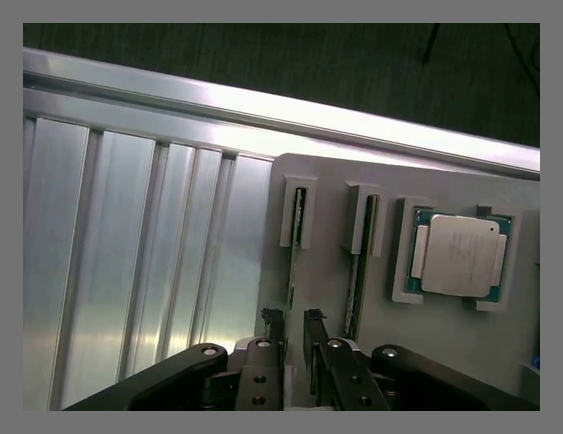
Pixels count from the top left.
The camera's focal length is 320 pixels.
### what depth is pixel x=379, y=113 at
100.9 cm

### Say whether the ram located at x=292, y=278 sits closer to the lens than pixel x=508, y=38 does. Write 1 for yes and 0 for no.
1

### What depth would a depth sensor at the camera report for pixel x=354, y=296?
17.2 cm

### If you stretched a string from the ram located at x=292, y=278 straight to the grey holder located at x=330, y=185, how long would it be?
5.6 cm

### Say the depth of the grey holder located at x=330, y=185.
18.0 cm

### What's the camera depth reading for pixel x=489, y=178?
18.1 cm

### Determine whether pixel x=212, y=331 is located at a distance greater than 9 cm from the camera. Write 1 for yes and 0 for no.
1

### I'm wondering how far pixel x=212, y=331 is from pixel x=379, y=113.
97.9 cm

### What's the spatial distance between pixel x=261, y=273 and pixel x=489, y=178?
14.2 cm

